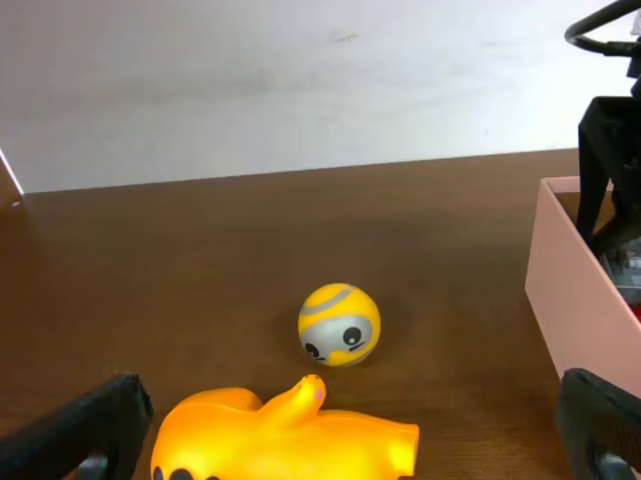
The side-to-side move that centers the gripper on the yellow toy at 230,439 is 0.062 meters left.
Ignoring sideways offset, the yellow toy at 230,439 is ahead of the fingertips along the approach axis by 0.078 meters.
